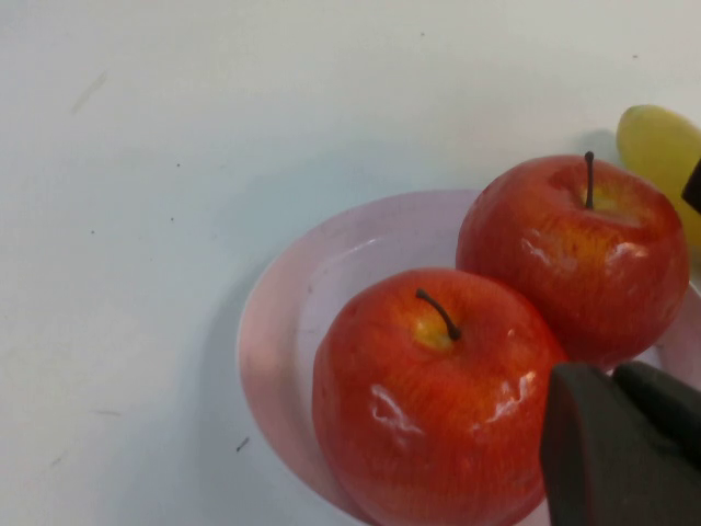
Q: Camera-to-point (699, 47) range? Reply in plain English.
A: Somewhere near 464 mm.
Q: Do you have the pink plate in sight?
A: yes
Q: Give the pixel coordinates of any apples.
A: (433, 407)
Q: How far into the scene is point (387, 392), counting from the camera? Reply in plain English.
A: 175 mm.
